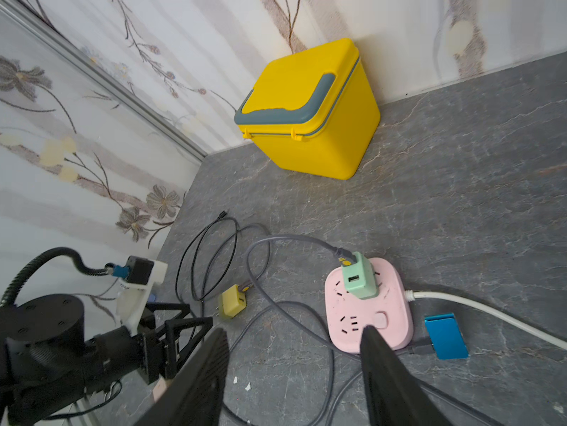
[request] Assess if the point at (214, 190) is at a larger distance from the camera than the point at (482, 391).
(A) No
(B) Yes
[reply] (B) Yes
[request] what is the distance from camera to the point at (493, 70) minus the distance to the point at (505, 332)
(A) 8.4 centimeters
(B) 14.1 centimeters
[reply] (B) 14.1 centimeters
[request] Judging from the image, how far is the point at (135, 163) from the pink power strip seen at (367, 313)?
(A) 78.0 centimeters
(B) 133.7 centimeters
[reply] (A) 78.0 centimeters
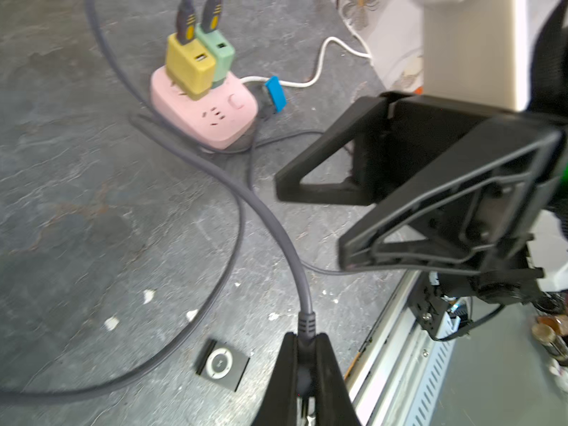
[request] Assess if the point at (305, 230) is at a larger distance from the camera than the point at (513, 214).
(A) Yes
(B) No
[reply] (A) Yes
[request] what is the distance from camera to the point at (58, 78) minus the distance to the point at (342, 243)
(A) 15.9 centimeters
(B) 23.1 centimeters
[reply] (A) 15.9 centimeters
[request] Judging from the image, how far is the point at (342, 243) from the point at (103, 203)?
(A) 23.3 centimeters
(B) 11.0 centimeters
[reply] (A) 23.3 centimeters
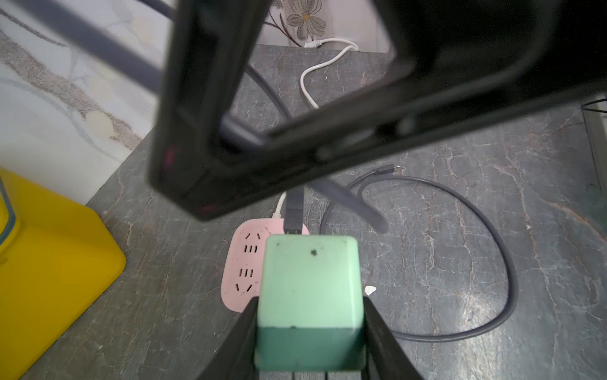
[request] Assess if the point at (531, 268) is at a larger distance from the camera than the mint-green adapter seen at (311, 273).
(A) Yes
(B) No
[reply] (A) Yes
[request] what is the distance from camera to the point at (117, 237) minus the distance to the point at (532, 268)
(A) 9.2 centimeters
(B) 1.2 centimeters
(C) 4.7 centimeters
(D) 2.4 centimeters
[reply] (A) 9.2 centimeters
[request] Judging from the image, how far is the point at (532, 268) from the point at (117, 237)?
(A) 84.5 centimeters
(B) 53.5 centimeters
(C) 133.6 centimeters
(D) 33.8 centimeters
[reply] (B) 53.5 centimeters
